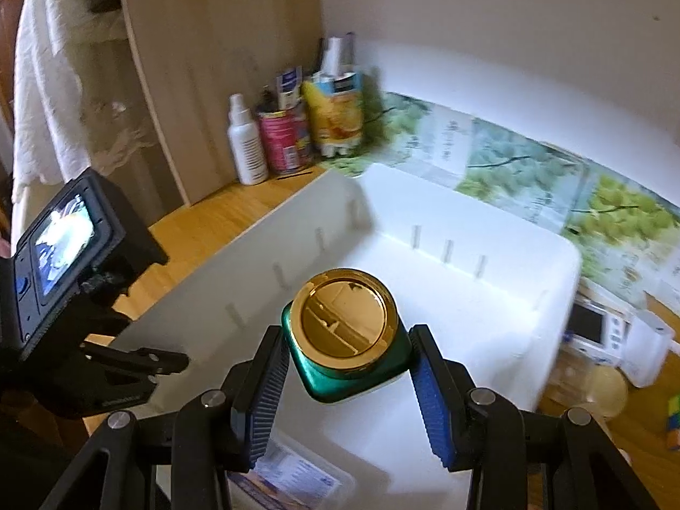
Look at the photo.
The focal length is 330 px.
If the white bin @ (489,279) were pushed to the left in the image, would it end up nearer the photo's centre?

Yes.

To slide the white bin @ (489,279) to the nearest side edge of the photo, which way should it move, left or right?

Right.

